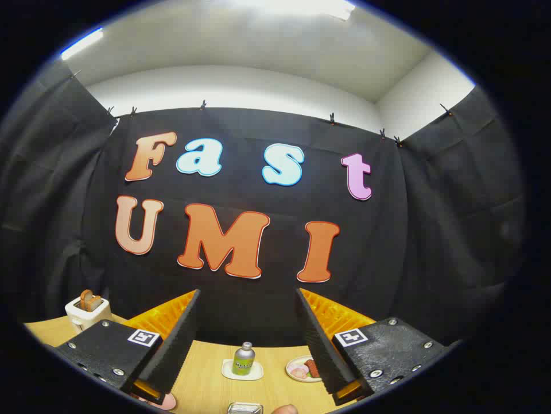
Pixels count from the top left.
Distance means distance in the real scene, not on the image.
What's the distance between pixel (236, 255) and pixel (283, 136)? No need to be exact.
67 cm.
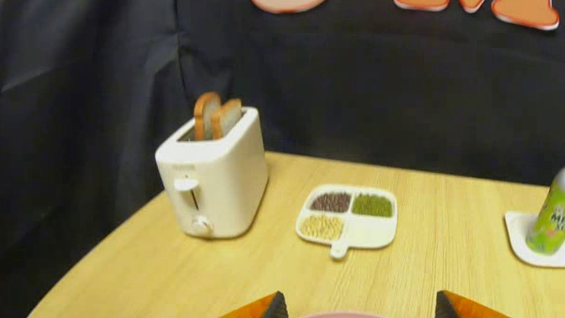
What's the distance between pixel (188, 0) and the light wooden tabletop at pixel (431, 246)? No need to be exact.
92 cm.
